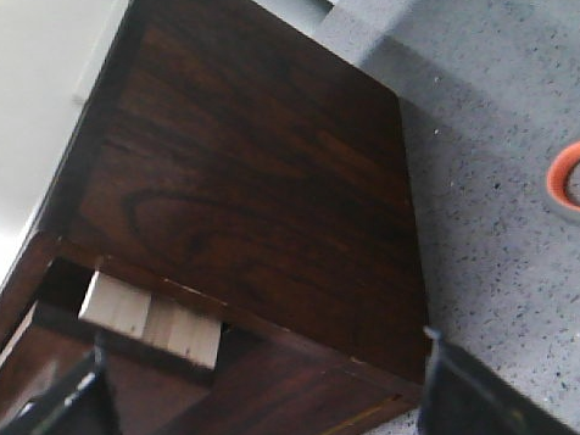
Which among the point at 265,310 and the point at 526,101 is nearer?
the point at 265,310

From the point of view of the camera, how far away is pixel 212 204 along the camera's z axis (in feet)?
0.857

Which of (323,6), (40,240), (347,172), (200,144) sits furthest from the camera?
(323,6)

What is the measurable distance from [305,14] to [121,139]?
1.480 feet

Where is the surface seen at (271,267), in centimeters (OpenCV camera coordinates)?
(-0.8, 2.2, 26.3)

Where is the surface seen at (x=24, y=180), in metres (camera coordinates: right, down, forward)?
(-0.097, -0.013, 0.217)

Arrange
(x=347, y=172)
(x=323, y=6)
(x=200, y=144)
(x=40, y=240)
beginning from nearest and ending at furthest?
(x=40, y=240)
(x=200, y=144)
(x=347, y=172)
(x=323, y=6)

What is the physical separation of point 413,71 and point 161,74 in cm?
23.3

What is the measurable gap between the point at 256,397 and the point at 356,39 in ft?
1.281

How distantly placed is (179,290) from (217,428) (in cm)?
12.8

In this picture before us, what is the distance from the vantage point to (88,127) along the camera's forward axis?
0.233m

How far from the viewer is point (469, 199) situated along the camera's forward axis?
340 mm

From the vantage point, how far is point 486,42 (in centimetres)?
39.2

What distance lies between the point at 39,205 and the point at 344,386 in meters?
0.161

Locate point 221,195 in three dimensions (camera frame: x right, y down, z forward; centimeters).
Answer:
(-3.1, -1.0, 26.7)

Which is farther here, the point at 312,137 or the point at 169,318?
the point at 312,137

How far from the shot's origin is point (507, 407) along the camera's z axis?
0.257 ft

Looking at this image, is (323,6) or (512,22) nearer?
(512,22)

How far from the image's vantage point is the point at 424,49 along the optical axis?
454 millimetres

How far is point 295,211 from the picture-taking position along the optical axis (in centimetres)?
29.6

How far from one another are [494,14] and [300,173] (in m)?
0.185

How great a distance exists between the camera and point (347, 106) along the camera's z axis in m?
0.386

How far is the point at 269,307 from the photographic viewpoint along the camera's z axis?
0.824 feet
